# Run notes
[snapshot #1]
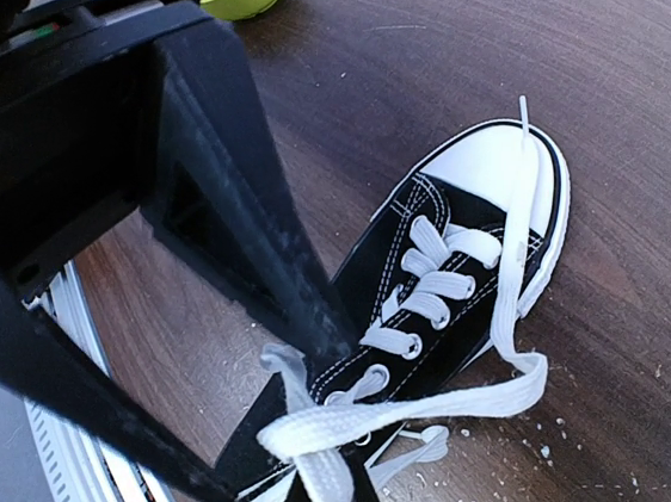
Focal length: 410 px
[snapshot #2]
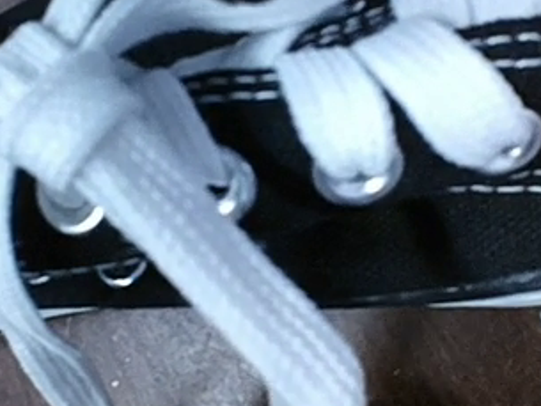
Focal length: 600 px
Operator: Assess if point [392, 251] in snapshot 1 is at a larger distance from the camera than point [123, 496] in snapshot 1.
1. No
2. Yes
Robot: 1. No
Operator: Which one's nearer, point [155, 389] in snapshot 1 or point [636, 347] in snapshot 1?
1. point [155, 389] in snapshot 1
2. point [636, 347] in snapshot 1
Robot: 2. point [636, 347] in snapshot 1
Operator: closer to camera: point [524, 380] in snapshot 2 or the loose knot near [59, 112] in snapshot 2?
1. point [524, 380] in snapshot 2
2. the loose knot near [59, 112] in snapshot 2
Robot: 2. the loose knot near [59, 112] in snapshot 2
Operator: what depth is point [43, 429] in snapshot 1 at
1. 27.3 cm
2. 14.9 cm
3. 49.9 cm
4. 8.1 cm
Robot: 1. 27.3 cm
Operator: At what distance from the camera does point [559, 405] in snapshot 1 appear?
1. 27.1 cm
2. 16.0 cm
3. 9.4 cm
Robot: 2. 16.0 cm
